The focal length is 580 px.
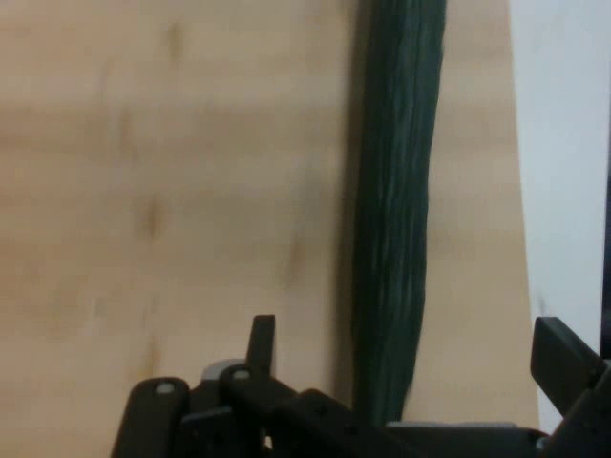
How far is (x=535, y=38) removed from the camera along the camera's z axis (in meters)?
0.351

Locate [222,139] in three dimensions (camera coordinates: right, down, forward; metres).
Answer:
(-0.046, -0.049, 0.321)

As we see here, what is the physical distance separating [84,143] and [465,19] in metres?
0.222

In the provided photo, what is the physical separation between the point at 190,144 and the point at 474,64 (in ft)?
0.534

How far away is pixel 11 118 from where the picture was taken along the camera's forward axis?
12.81 inches

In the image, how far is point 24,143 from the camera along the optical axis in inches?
12.72

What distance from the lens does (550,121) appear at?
0.346 metres

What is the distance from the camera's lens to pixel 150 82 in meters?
0.326

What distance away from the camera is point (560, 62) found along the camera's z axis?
1.147 feet

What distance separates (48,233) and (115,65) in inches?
3.97

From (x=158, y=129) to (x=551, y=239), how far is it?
0.233m

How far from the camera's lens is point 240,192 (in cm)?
31.6

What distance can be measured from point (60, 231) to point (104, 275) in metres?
0.034

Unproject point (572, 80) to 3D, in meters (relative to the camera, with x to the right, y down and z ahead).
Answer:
(0.159, -0.088, 0.348)

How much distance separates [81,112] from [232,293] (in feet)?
0.435

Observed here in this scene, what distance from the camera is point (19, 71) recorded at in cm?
32.9

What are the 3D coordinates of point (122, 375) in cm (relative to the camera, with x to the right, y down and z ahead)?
(-9.6, 7.7, 30.5)

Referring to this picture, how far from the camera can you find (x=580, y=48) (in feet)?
1.151
